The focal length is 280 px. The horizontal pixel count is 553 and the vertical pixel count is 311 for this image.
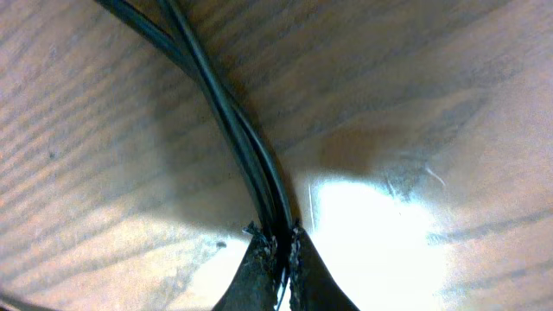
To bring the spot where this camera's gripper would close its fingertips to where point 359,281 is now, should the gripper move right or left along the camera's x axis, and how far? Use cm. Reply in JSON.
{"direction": "right", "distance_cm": 3.1}

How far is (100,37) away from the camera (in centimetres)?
7.5

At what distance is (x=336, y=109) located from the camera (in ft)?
0.260

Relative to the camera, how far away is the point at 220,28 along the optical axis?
0.073m

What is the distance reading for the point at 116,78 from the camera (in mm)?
79

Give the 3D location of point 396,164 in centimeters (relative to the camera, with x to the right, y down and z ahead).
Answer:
(3.7, 0.3, 8.4)

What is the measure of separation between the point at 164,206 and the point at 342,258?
6.4 cm

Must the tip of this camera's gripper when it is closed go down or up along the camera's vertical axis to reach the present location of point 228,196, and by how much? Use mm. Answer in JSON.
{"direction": "up", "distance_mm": 21}

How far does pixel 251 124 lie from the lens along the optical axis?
0.082 m

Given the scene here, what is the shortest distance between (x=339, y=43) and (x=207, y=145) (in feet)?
0.155

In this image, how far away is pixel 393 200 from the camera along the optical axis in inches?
3.50

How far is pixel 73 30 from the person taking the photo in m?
0.075

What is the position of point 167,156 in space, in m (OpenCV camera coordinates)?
(-0.034, 0.001, 0.088)

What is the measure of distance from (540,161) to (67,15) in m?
0.138

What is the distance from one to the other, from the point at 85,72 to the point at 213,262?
0.244 ft

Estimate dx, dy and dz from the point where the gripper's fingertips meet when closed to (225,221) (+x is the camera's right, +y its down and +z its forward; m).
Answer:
(-0.017, -0.012, 0.001)

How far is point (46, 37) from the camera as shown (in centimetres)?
7.6

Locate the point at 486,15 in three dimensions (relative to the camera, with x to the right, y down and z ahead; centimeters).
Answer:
(5.2, -3.4, 6.8)

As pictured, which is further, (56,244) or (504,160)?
(56,244)

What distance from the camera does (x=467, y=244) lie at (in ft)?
0.307

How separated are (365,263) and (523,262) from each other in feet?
0.173

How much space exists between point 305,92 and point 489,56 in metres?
0.048

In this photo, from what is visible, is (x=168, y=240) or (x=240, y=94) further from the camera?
(x=168, y=240)

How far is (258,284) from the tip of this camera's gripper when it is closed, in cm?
3.4
